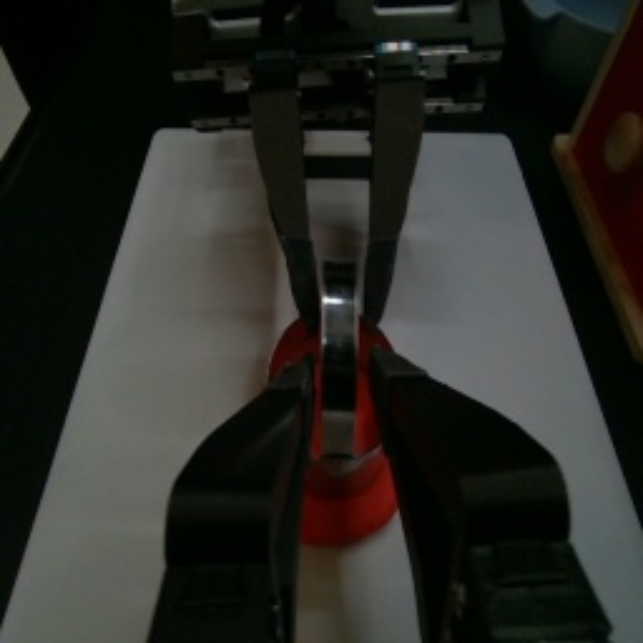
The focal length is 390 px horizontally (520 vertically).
Prompt: Find the depth of point column 518, row 443.
Response: Close to 7.9 centimeters.

Prompt: If I'm looking through this camera, how far away is point column 380, row 501?
Response: Depth: 17.7 centimeters.

Prompt: How far from the camera would you say point column 187, row 187 is?
Response: The camera is 28.1 centimeters from point column 187, row 187.

Prompt: How much distance separates the camera from point column 337, row 357?
Response: Close to 13.0 centimeters.

Prompt: How far from point column 380, row 501 is point column 518, row 455?
Response: Close to 10.9 centimeters.

Prompt: Now determine: point column 518, row 455 or point column 48, row 473, which is farther from the camera?
Response: Point column 48, row 473 is the more distant one.

Prompt: Tell me the distance from the viewpoint to point column 81, row 488.
Response: The depth is 18.8 centimeters.

